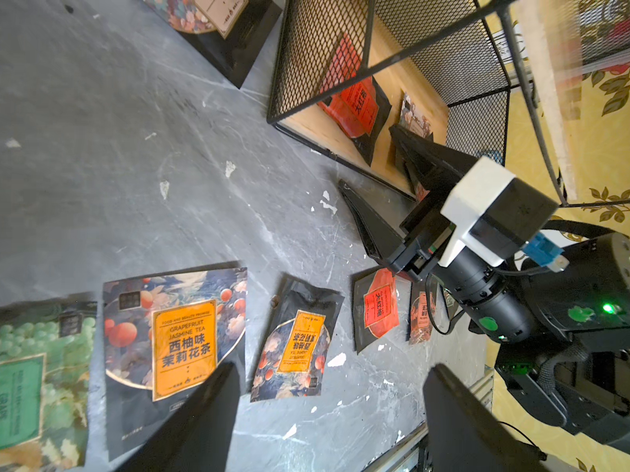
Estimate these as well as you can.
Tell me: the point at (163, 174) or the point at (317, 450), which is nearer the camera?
point at (163, 174)
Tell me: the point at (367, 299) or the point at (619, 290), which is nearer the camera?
point at (619, 290)
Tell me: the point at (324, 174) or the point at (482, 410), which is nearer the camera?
point at (482, 410)
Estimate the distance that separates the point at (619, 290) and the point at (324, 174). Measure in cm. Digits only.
21.8
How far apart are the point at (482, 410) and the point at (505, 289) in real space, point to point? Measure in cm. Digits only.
16.9
